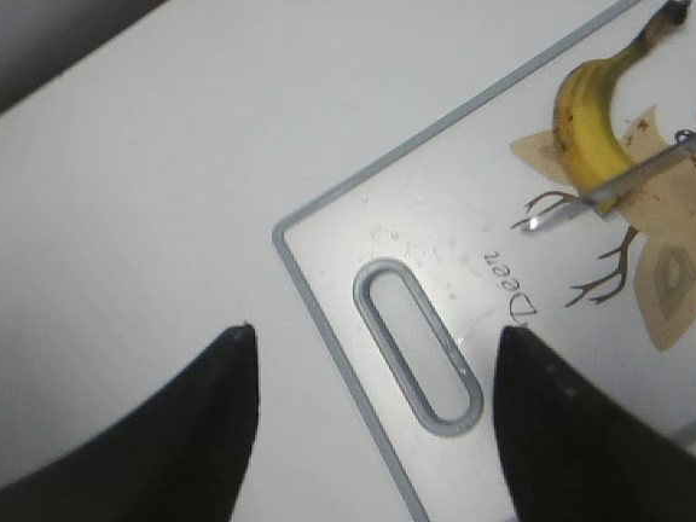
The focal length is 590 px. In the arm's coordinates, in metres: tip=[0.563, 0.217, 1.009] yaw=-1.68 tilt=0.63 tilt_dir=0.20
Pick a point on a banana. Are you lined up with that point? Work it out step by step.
Banana: at (592, 156)
Spot straight below the gripper: (456, 363)
Offset right in the picture: about 0.077 m
Offset up in the picture: about 0.109 m
Picture right, in the arm's axes = (cos(yaw), sin(yaw)) = (cos(-1.68), sin(-1.68)) = (-0.109, -0.994)
Picture up, in the arm's axes = (-sin(yaw), cos(yaw)) = (0.994, -0.109)
Move = offset right * picture right + offset up * picture up = 0.077 * (-0.109, -0.994) + 0.109 * (0.994, -0.109) = (0.100, -0.088) m
Target = tip + move = (0.563, 0.217) + (0.100, -0.088) = (0.663, 0.129) m
Length of the move = sqrt(0.100^2 + (-0.088)^2) = 0.133 m
Lined up (within 0.02 m)? 0.133 >= 0.02, so no
